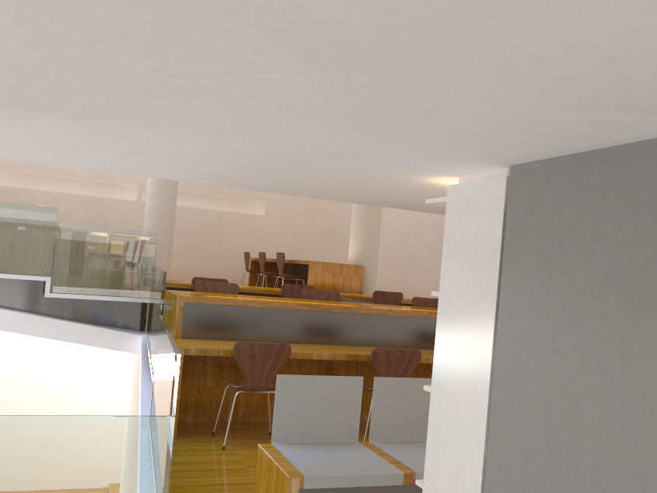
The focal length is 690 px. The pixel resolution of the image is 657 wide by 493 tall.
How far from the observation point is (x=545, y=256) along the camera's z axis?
5.97 feet

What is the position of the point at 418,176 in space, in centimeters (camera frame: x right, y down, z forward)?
(32, -24, 239)

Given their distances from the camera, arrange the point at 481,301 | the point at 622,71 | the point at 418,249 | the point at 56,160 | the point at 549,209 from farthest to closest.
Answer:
the point at 418,249 > the point at 56,160 > the point at 481,301 > the point at 549,209 > the point at 622,71

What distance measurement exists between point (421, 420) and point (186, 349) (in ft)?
5.71

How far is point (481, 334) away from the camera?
6.81 ft

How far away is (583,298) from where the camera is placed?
167cm

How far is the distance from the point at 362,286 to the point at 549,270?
7222mm

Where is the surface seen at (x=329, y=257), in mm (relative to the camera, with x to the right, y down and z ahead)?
(24, 210, 12740)

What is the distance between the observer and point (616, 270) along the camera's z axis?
1573 mm

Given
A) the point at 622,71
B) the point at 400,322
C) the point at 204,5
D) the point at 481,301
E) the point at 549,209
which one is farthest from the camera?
the point at 400,322

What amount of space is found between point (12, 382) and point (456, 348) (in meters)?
10.4

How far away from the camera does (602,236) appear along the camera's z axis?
163cm

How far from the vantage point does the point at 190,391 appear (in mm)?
5052

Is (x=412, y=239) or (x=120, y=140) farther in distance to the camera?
(x=412, y=239)

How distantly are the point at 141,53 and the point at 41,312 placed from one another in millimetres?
7256

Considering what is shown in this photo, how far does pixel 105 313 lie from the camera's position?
318 inches

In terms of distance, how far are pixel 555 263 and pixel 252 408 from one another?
12.5ft

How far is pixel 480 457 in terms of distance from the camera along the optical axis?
79.3 inches

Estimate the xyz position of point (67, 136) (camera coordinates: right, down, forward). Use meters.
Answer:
(-0.83, -0.35, 2.23)

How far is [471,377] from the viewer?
2.10 metres

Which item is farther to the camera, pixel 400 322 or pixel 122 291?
pixel 122 291

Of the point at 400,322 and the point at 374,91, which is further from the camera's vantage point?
the point at 400,322

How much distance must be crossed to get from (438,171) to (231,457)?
2.67 m
